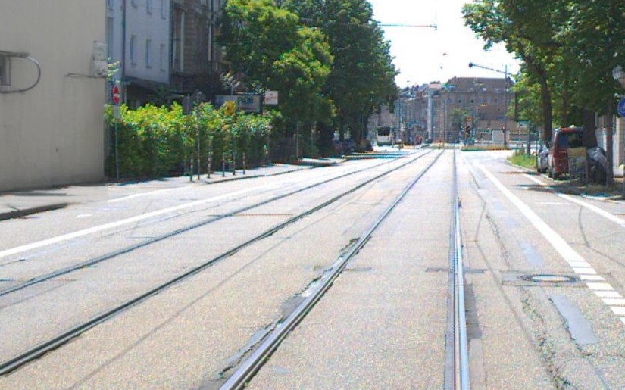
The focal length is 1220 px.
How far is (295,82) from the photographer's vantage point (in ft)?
254

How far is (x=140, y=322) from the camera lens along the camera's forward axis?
10.7m

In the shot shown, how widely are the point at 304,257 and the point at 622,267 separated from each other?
4140 mm

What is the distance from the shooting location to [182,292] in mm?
12657

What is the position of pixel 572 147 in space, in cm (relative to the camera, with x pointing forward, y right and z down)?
(4310, 927, -162)

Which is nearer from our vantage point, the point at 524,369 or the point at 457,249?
the point at 524,369

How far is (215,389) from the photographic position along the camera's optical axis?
311 inches

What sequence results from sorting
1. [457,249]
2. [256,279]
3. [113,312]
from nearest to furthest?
[113,312] → [256,279] → [457,249]

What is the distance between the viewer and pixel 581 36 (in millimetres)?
39490

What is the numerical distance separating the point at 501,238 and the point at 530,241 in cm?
66

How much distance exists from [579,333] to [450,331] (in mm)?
1053

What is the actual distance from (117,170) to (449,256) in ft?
89.2

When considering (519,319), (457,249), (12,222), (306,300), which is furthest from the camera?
(12,222)

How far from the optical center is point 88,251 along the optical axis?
17.6 metres

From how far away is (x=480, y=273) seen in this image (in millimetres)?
14533

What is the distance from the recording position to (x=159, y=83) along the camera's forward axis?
235 feet

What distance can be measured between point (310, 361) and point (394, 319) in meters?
2.08

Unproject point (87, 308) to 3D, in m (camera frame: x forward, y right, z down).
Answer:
(11.50, -2.01, 0.97)

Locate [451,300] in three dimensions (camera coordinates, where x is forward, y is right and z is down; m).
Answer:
(11.99, 1.37, 0.99)

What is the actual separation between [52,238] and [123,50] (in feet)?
147

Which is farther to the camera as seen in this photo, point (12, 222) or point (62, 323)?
point (12, 222)

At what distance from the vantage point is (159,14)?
7215 centimetres

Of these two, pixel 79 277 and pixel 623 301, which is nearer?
pixel 623 301
